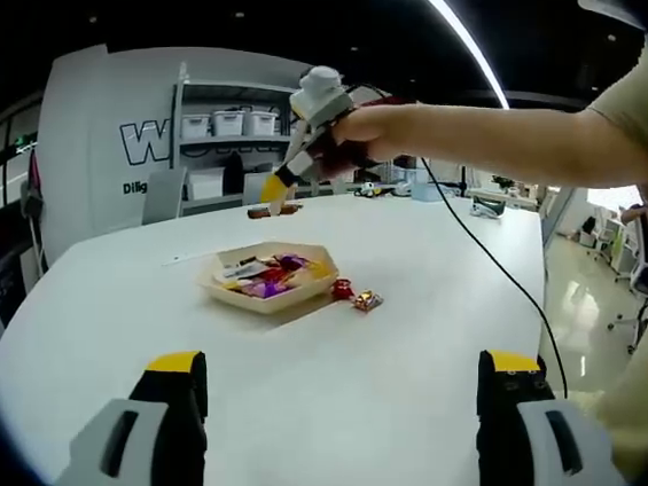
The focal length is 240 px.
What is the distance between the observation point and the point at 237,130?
1.995 meters

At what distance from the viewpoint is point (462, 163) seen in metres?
0.248

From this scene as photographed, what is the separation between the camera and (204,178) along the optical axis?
198.5 cm

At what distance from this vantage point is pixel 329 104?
0.268 metres

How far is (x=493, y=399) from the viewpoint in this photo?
0.183 ft

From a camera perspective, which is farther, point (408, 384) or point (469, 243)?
point (469, 243)

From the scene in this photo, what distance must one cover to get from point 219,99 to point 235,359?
9.293 feet

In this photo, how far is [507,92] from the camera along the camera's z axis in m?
3.231

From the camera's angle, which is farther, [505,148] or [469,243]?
[469,243]

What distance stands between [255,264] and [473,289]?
0.354m

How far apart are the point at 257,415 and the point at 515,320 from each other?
318mm

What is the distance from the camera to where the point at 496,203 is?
93.6 cm

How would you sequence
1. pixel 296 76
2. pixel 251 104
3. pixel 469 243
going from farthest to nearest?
pixel 296 76 → pixel 251 104 → pixel 469 243

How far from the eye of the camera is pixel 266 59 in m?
2.507

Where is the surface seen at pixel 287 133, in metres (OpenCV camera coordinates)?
(-0.485, -1.401, 2.875)

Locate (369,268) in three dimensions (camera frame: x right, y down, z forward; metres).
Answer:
(0.080, 0.045, 0.421)

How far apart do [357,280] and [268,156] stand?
2788mm

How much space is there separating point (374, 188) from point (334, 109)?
1.163 metres

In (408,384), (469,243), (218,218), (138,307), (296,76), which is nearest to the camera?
(408,384)

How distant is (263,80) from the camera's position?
2568mm

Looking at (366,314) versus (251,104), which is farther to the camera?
(251,104)

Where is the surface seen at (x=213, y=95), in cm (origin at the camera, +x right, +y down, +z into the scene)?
(-118.8, -155.4, 203.4)

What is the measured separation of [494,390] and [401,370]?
14.7 centimetres
